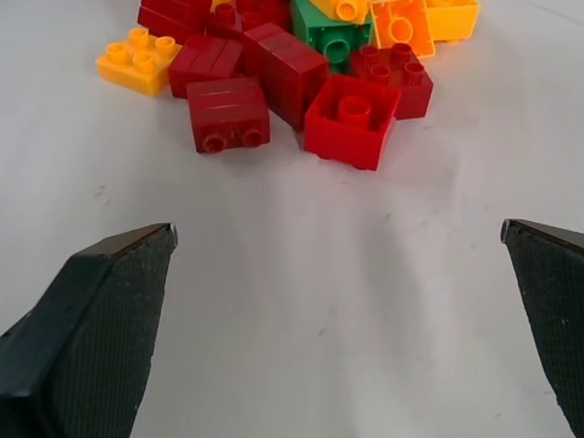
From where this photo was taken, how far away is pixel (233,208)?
18.7 centimetres.
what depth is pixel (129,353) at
7.9 centimetres.
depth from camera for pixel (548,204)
18.4 centimetres.
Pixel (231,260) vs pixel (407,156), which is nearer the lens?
Pixel (231,260).
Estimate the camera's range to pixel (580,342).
7.2 centimetres.
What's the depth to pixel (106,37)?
25.5 centimetres.
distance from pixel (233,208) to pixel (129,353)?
11.1 centimetres.
